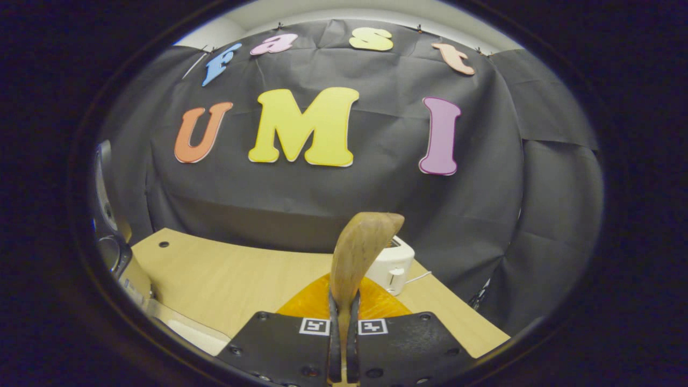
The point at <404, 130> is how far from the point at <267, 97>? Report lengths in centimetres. 48.9 centimetres.
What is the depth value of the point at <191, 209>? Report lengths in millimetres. 539 millimetres.
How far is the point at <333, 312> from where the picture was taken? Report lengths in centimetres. 8.4 centimetres.
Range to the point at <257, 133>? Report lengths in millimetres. 497 millimetres.
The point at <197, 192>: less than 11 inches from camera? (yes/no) No.
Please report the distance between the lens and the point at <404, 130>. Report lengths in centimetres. 47.0 centimetres.
